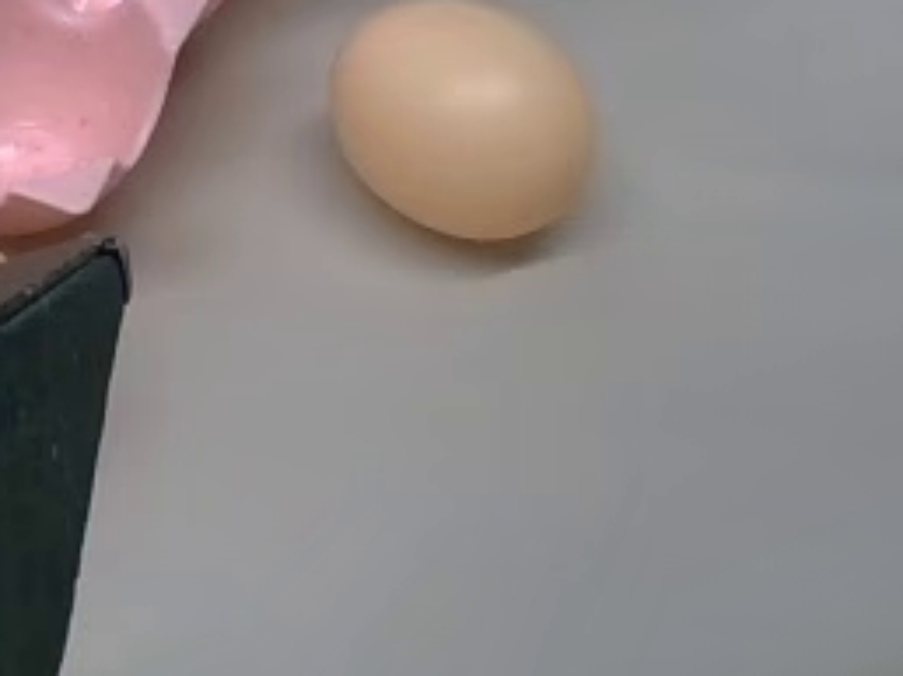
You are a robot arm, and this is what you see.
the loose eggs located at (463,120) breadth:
4.4 centimeters
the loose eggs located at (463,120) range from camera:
22.3 centimeters
